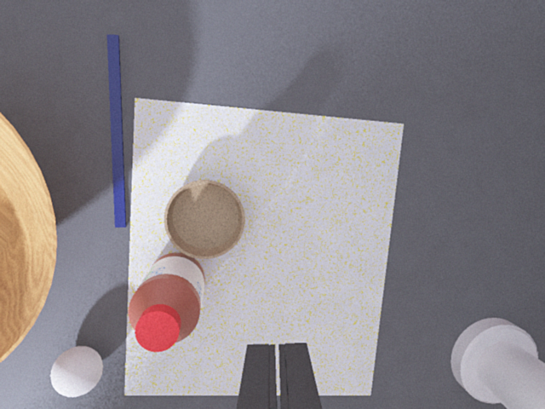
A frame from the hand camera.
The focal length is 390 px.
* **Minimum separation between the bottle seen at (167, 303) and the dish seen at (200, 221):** 0.6 cm
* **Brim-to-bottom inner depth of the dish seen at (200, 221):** 1.7 cm
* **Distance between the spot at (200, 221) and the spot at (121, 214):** 7.3 cm
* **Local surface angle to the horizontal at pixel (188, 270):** 90°
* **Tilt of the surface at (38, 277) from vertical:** 37°
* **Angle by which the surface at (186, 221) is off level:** 0°
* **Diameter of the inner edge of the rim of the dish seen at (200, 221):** 6.8 cm
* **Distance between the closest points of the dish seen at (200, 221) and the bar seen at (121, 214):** 4.0 cm
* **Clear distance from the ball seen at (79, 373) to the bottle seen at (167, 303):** 6.9 cm
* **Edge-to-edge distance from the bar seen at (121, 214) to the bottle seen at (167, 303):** 4.2 cm
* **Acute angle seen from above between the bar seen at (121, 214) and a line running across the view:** 89°
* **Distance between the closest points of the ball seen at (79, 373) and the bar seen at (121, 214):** 11.4 cm
